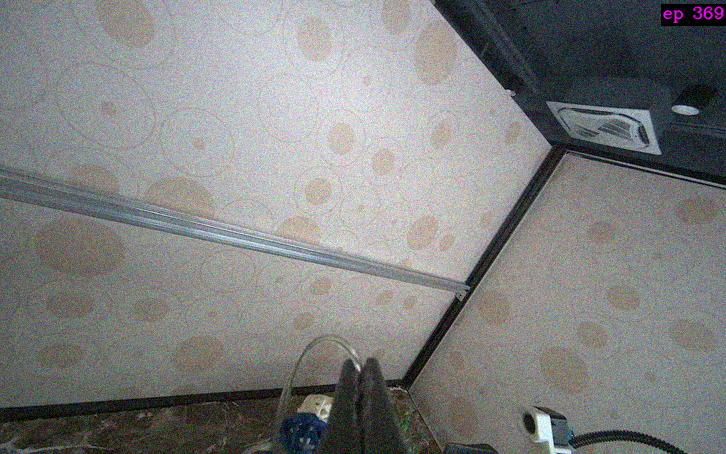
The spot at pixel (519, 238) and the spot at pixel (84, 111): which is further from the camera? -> the spot at pixel (519, 238)
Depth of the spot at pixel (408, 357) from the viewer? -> 0.985 meters
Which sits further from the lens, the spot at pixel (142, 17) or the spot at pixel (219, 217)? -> the spot at pixel (219, 217)
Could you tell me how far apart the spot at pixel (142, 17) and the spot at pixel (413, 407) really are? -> 1.135 meters
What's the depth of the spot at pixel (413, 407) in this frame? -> 0.902 meters
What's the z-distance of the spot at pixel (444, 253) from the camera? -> 0.809 meters
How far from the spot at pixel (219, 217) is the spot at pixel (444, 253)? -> 0.634 meters
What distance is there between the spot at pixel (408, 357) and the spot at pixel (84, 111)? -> 1.057 meters
